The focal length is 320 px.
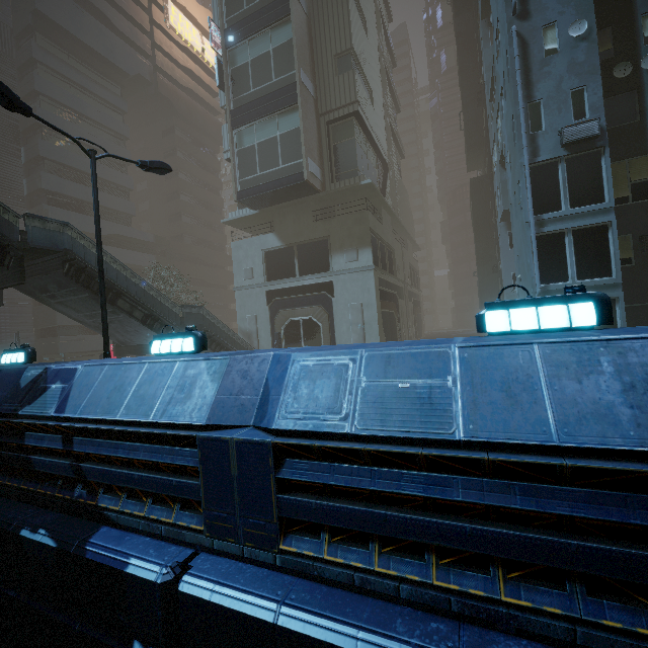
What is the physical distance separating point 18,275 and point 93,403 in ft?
31.6

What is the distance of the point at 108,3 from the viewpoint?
3634 cm

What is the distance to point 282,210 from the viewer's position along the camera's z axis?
82.8 ft

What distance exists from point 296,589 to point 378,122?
3275cm

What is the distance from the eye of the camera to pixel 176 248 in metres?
41.7

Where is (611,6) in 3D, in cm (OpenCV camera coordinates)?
(1231, -1361, 1389)

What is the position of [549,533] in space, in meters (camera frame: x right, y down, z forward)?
(1.68, 1.56, 2.41)

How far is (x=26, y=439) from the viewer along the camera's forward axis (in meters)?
5.31

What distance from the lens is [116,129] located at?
36.1m

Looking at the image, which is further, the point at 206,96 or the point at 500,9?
the point at 206,96

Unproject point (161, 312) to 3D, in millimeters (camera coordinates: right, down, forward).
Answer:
(-8033, -576, 16016)

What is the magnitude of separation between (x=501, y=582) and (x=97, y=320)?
61.4ft

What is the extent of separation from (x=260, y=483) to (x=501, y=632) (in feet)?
7.61

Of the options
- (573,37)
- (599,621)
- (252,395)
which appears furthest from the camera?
(573,37)

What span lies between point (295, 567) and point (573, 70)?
19348 millimetres

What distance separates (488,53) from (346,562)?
32501 mm

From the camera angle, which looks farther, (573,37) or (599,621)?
(573,37)

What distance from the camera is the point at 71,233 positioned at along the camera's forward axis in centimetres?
1260

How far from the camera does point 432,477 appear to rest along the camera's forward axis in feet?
8.98

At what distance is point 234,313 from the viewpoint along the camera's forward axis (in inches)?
2002

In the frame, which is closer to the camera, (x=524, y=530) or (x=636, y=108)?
(x=524, y=530)

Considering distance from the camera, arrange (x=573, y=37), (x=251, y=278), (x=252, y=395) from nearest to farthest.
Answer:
(x=252, y=395) < (x=573, y=37) < (x=251, y=278)

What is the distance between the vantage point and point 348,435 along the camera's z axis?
308 centimetres
